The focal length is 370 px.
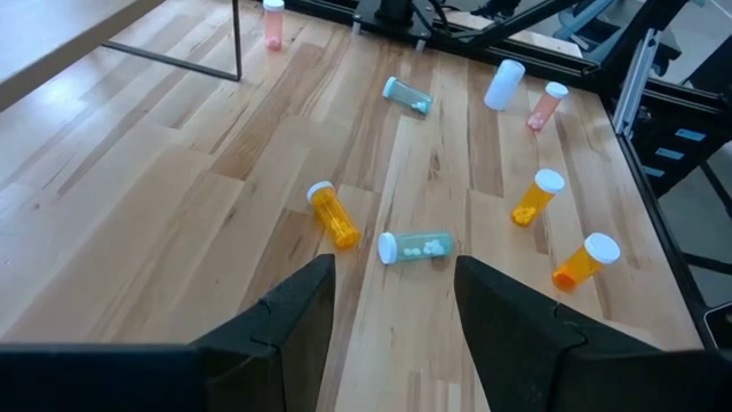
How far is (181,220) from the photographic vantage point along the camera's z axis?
32.5cm

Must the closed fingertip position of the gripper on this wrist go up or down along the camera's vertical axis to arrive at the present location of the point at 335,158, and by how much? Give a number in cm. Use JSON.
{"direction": "up", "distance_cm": 7.5}

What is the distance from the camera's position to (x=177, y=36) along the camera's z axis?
1.649 ft

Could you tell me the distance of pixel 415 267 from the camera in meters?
0.337

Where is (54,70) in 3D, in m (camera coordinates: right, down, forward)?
(-0.178, -0.079, 0.208)

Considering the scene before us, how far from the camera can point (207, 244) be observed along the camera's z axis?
12.43 inches

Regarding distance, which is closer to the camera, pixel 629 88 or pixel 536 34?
pixel 629 88

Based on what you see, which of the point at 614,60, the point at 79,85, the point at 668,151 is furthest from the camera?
the point at 668,151

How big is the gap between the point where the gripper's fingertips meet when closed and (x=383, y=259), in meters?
0.220

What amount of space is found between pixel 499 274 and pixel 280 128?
1.215 ft

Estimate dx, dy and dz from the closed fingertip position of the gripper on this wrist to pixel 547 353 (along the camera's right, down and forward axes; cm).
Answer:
(2.1, 0.6, -4.6)

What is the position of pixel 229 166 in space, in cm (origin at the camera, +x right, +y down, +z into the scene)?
(-14.0, -4.3, 37.3)

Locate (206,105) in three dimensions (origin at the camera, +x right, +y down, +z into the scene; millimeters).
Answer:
(-186, -119, 423)

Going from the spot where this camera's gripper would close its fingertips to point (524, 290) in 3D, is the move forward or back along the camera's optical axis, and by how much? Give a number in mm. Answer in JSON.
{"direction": "back", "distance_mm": 28}

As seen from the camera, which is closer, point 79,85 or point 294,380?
point 294,380

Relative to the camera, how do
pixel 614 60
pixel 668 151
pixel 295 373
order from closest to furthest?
pixel 295 373 < pixel 614 60 < pixel 668 151

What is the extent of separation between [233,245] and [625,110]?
0.583 metres

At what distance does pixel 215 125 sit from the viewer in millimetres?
406

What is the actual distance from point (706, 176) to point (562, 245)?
2.589 meters

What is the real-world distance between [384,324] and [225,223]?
165 millimetres

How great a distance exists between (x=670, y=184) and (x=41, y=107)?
38.38 inches

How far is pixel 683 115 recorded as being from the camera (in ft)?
2.014

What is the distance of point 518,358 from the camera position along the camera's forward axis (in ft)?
0.238

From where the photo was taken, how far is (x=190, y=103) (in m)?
0.420

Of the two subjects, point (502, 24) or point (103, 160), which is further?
point (502, 24)

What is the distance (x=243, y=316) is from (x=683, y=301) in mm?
456

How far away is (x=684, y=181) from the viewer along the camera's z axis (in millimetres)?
2129
